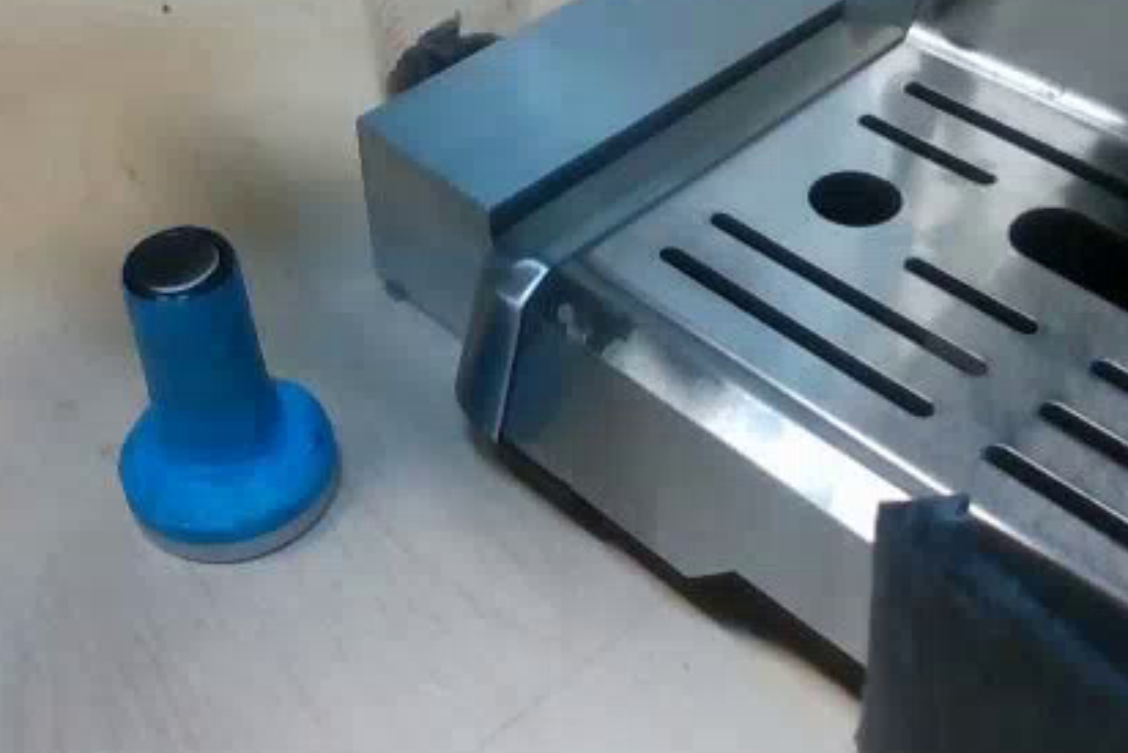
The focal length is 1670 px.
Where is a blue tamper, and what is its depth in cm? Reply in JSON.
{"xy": [217, 406], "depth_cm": 36.2}
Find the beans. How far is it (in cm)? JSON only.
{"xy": [444, 45], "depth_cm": 44.0}
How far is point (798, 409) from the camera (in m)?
0.32
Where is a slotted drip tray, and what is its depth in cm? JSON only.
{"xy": [956, 269], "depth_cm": 33.6}
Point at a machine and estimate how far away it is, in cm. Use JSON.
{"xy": [628, 78], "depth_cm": 40.8}
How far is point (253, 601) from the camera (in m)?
0.37
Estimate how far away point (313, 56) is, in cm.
52.4
